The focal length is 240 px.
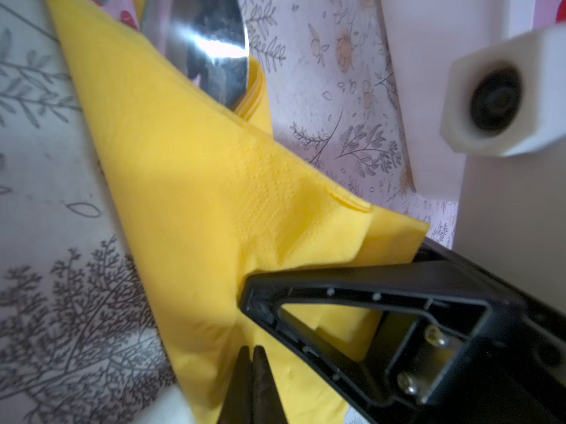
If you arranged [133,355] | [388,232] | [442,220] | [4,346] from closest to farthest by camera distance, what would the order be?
[4,346]
[133,355]
[388,232]
[442,220]

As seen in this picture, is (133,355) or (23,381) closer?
(23,381)

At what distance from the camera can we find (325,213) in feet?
0.287

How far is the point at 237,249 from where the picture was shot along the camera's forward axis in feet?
0.280

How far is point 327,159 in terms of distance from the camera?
15.1 centimetres

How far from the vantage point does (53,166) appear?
0.184 feet

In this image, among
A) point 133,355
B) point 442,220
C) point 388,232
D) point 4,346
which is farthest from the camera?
point 442,220

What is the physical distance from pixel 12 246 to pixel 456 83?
0.148m

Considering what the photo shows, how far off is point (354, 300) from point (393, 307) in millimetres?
12

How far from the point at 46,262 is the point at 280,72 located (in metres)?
0.113

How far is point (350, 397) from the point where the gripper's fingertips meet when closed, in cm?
4.0

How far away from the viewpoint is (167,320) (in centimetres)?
7.7

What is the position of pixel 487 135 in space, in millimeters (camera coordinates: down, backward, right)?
(-24, -93, 69)

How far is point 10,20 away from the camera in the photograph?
0.049 m

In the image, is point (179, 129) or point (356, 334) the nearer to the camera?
point (179, 129)

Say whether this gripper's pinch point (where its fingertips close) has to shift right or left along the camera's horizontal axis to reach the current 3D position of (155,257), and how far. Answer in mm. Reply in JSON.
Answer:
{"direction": "left", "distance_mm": 28}

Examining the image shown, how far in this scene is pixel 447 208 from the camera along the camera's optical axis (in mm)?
407

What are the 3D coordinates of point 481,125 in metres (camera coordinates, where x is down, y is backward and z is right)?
(-0.028, -0.095, 0.069)

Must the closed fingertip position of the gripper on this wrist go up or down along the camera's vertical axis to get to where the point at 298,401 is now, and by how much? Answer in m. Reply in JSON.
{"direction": "down", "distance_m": 0.030}

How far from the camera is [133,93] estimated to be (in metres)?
0.059

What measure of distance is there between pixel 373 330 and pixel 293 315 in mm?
36

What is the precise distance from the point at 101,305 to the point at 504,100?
0.142 metres

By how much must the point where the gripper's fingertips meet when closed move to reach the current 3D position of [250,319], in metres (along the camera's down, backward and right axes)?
(-0.016, 0.001, 0.000)

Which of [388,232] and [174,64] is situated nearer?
[174,64]

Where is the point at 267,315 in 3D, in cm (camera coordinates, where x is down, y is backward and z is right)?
(3.8, -9.2, -0.6)

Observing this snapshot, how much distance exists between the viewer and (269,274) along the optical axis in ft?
0.295

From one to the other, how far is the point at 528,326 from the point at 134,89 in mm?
128
